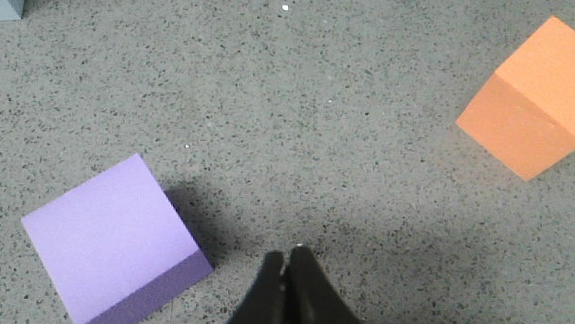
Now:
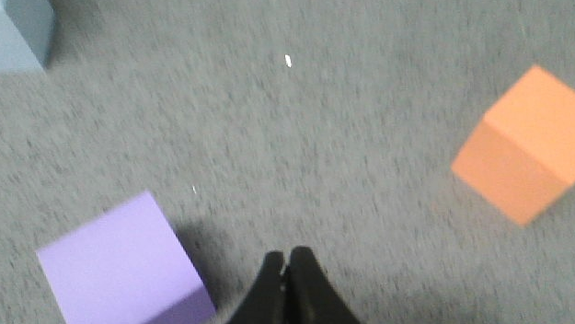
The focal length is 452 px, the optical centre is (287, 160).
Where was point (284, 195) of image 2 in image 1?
[282, 152]
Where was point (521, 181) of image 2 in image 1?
[529, 136]
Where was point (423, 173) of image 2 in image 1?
[426, 128]
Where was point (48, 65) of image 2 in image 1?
[25, 14]
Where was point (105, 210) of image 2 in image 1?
[94, 169]
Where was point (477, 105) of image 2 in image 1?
[484, 55]
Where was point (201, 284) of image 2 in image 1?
[196, 248]
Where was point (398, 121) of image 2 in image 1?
[401, 73]
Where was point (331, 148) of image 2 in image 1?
[330, 102]
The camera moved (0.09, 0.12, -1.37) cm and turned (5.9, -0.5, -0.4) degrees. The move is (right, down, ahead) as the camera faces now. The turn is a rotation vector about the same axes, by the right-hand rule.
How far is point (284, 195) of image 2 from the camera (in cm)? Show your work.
In image 1: (282, 152)
Lens distortion: small
With the camera's turn undone = (282, 152) rotated by (-5.9, 0.5, 0.4) degrees = (286, 199)
Parallax in y = 199 - 195 = 4 px, too small to triangulate
Estimated depth ~ 31.1 cm
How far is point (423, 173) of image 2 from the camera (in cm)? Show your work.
In image 1: (426, 128)
Lens distortion: small
With the camera's turn undone = (426, 128) rotated by (-5.9, 0.5, 0.4) degrees = (430, 176)
Parallax in x = 430 - 423 = 7 px, too small to triangulate
Estimated depth ~ 32.3 cm
